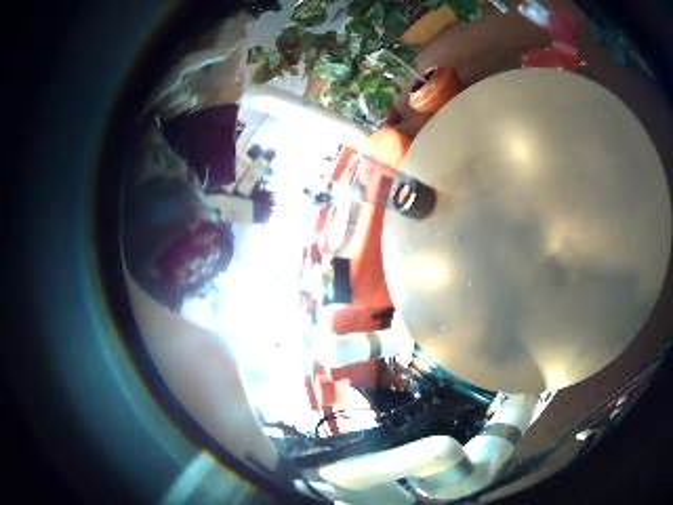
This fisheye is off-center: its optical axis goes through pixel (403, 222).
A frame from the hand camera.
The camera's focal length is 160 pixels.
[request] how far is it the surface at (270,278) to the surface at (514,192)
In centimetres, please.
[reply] ~483.6cm
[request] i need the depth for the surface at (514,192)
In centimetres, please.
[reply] ~29.5cm
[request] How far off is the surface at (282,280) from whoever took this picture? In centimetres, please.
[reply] ~329.7cm
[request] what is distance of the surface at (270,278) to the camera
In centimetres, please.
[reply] ~309.1cm
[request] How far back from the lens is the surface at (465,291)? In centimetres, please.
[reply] ~32.8cm
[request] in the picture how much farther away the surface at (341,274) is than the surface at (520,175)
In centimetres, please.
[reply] ~82.4cm
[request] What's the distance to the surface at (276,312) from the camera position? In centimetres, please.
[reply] ~282.4cm
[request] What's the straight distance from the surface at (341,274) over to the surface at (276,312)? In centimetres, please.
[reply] ~364.7cm
